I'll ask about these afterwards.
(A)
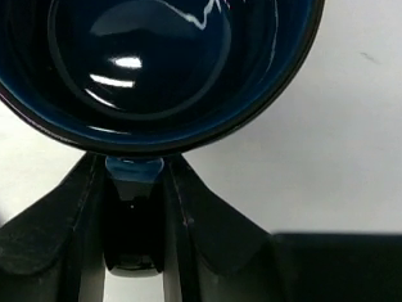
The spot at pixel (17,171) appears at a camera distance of 255 mm.
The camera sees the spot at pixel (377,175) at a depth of 288 mm.
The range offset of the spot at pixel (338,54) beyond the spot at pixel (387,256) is 243 mm.
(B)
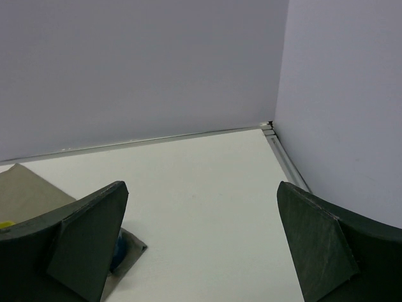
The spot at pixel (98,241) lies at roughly 110 mm from the camera.
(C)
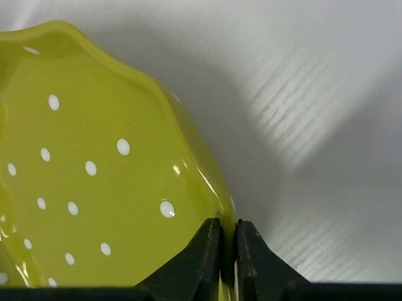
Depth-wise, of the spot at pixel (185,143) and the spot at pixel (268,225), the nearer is the spot at pixel (185,143).
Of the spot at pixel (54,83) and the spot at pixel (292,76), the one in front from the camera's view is the spot at pixel (292,76).
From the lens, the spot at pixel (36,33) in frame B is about 582 mm away.
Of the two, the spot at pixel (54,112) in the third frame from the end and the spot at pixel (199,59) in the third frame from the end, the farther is the spot at pixel (199,59) in the third frame from the end.
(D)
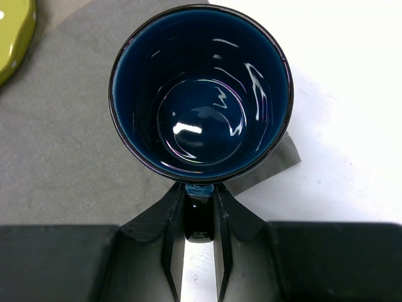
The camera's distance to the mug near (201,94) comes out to 161 mm.
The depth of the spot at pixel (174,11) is 121 mm.
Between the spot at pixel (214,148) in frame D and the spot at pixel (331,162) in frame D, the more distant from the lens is the spot at pixel (331,162) in frame D.
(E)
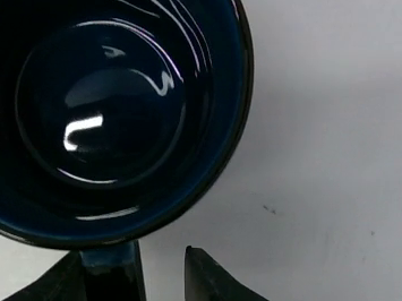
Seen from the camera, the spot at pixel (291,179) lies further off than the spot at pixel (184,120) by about 43 mm.
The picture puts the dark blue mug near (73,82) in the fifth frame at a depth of 163 mm.
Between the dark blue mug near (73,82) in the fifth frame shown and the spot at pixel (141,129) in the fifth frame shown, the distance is 31 mm.
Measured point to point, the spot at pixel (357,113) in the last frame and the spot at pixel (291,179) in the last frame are 41 mm apart.
